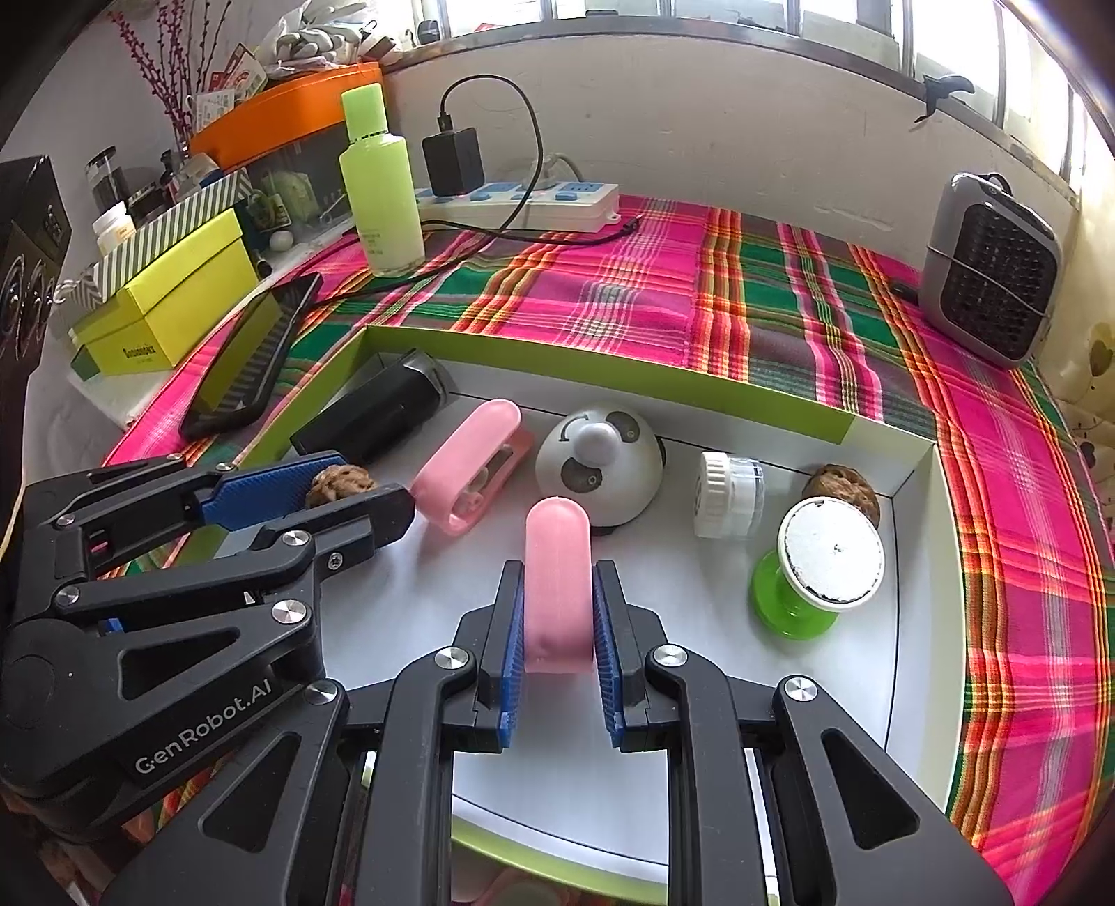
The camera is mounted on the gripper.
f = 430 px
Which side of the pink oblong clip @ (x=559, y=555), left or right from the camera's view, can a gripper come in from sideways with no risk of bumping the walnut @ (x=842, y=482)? left
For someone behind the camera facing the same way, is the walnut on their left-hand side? no
